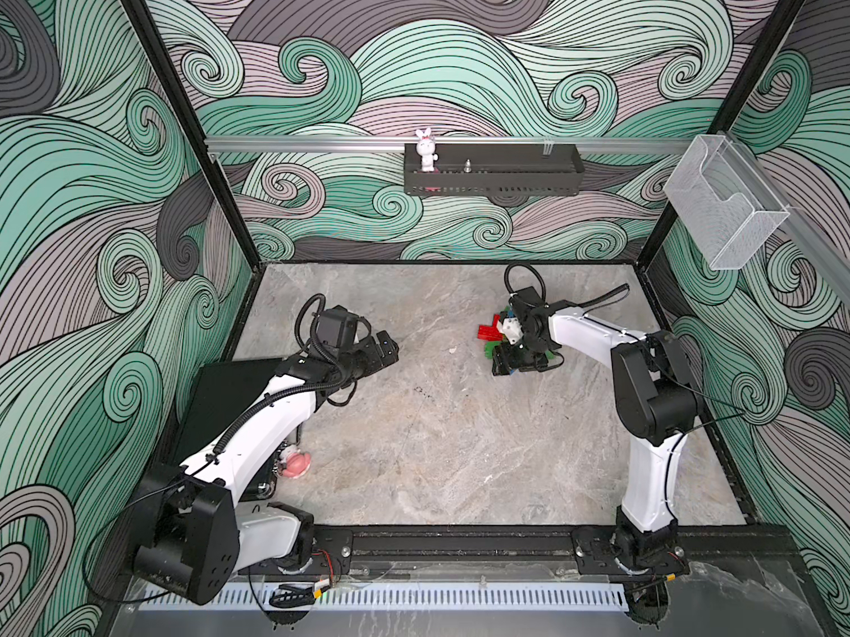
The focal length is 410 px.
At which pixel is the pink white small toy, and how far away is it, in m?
(292, 463), 0.827 m
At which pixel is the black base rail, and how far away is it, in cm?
(667, 544), 65.2 cm
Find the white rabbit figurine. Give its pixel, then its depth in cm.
(425, 147), 90.7 cm
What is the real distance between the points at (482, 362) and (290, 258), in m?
0.68
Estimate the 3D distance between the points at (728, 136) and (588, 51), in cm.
37.3
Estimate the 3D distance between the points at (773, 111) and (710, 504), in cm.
79.0
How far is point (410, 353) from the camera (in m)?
1.03
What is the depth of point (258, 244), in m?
1.23
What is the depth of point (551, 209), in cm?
114.7
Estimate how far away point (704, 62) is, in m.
0.85
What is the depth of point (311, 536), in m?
0.68
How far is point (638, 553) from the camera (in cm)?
65.9
